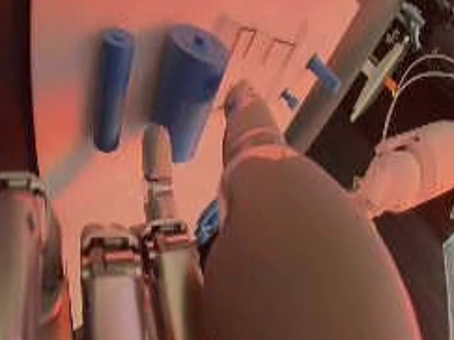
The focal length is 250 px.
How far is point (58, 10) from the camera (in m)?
0.075
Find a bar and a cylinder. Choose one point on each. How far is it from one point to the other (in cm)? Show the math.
Bar: pixel (113, 86), depth ≈ 10.0 cm
Cylinder: pixel (185, 83), depth ≈ 12.0 cm
Gap across the image ≈ 3.1 cm
Depth gap = 12.0 - 10.0 = 2.0 cm
Straight-line distance = √(gap across the image² + depth gap²) = √(3.1² + 2.0²) = 3.7 cm
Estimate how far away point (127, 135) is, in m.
0.150
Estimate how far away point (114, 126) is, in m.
0.115
